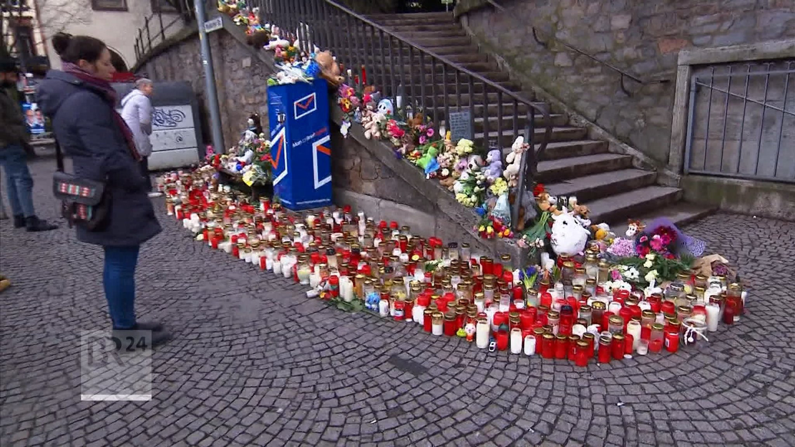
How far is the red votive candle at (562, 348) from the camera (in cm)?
308.2
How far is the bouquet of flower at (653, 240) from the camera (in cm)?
414.5
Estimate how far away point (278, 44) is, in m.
6.418
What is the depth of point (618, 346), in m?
3.072
